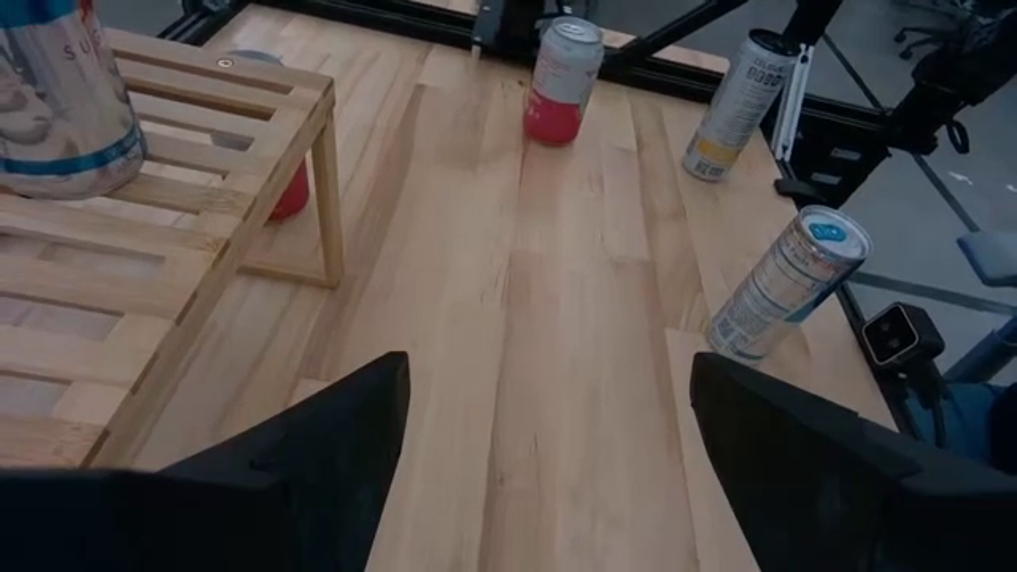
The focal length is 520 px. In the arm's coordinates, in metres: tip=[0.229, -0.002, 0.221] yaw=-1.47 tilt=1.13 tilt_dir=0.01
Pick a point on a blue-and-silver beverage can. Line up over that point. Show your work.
Blue-and-silver beverage can: pixel (72, 142)
Where the gripper would land: below the image
Gap right in the image ≈ -0.171 m
Gap up in the image ≈ 0.110 m
Image right, in the arm's axes = (cos(yaw), sin(yaw)) = (cos(-1.47), sin(-1.47)) = (0.101, -0.995)
Image up, in the arm's axes = (-sin(yaw), cos(yaw)) = (0.995, 0.101)
Move = gap right × image right + gap up × image up = -0.171 × (0.101, -0.995) + 0.110 × (0.995, 0.101) = (0.092, 0.181) m
Goal = tip + move = (0.229, -0.002) + (0.092, 0.181) = (0.321, 0.179) m
Length of the move = √(0.092² + 0.181²) = 0.203 m
Lined up to begin with (within 0.02 m)? 0.203 ≥ 0.02, so no
